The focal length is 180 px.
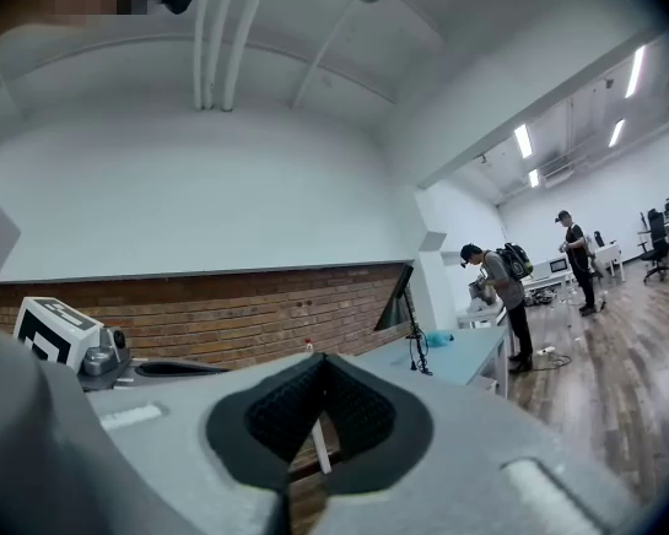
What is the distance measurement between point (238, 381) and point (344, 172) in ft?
5.64

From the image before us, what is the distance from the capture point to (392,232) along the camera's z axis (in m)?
1.64

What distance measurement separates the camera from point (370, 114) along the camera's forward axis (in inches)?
70.77

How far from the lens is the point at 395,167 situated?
1.86 m

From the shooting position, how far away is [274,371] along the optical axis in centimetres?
8.2

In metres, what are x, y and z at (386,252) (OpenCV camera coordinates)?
(0.431, -0.127, 1.524)

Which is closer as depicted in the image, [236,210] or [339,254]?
[236,210]

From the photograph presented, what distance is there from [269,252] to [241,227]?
0.711 ft

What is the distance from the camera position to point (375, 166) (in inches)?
71.43

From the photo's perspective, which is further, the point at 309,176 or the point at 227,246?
the point at 309,176

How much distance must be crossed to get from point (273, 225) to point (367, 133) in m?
1.85

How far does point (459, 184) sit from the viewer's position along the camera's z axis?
129.85 inches

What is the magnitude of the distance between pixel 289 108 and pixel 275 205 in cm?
120.1

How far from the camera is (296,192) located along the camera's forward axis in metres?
1.22

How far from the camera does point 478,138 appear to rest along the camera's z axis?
1117mm

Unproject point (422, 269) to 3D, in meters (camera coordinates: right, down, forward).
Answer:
(0.815, 0.019, 1.638)

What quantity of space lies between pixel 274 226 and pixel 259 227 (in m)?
0.09

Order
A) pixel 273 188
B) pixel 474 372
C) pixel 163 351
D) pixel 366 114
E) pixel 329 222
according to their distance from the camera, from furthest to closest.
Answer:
pixel 366 114, pixel 329 222, pixel 273 188, pixel 163 351, pixel 474 372

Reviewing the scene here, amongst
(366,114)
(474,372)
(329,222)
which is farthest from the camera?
(366,114)

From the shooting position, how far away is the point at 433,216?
5.567ft

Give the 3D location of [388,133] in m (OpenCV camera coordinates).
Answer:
(0.653, -1.569, 1.862)

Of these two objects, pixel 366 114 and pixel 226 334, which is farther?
pixel 366 114

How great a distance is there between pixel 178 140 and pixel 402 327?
2274 millimetres
